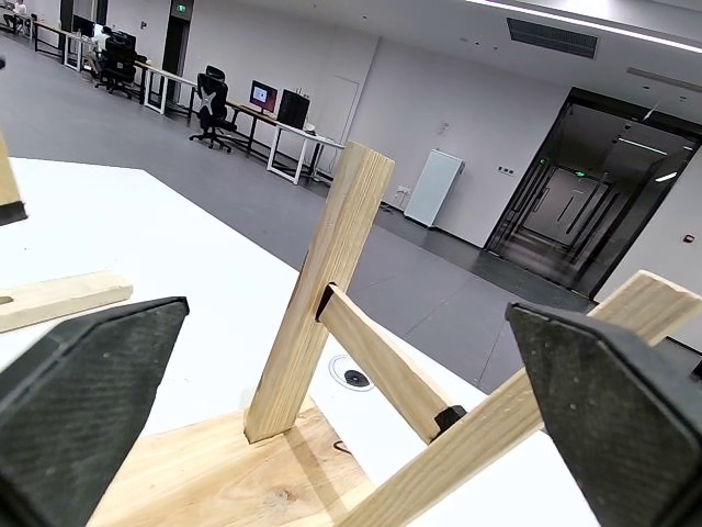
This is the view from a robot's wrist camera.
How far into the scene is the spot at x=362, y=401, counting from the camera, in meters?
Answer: 0.347 meters
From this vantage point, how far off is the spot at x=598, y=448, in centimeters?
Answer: 6.1 centimeters
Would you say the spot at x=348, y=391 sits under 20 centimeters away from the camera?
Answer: No
